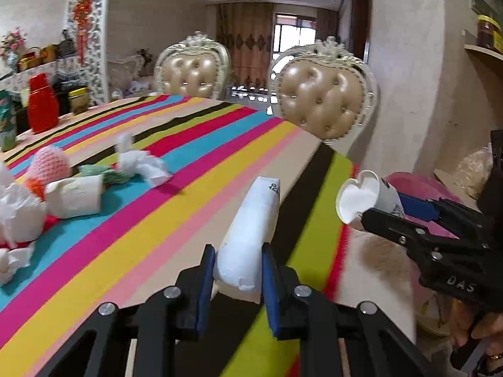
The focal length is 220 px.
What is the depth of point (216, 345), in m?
0.140
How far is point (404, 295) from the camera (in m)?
0.169
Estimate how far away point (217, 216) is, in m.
0.262
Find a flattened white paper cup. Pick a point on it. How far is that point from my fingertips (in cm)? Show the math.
Where the fingertips would meet: pixel (237, 254), depth ≈ 13.1 cm
Flattened white paper cup: pixel (251, 237), depth ≈ 11.9 cm
Forward = object depth - fingertip depth = 11.9 - 13.1 = -1.2 cm
Right of the fingertips ≈ 0.8 cm
Down from the fingertips ≈ -1.3 cm
Total distance = √(forward² + right² + down²) = √((-1.2)² + 0.8² + (-1.3)²) = 1.9 cm
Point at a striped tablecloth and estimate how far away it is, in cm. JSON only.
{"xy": [153, 212], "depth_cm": 25.9}
